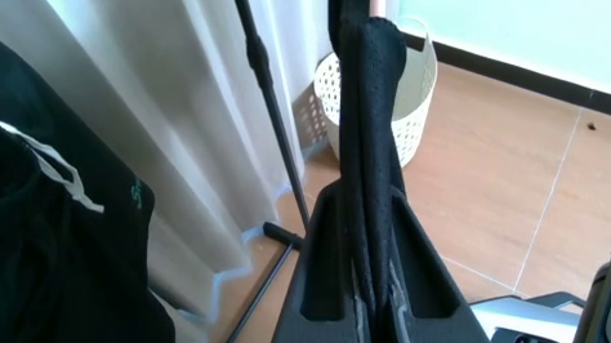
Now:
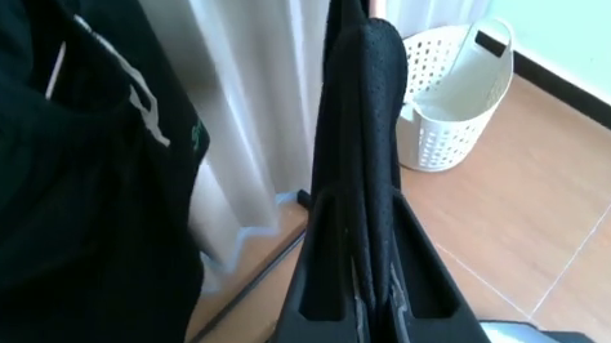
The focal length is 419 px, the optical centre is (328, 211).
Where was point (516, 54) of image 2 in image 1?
[435, 45]
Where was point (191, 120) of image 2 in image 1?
[128, 181]
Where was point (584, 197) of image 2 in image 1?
[535, 162]
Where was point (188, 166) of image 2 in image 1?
[136, 227]
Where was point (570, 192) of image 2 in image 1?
[521, 161]
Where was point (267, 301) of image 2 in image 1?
[257, 340]
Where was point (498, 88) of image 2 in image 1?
[428, 80]
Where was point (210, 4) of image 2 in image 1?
[121, 65]
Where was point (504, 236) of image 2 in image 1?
[471, 218]
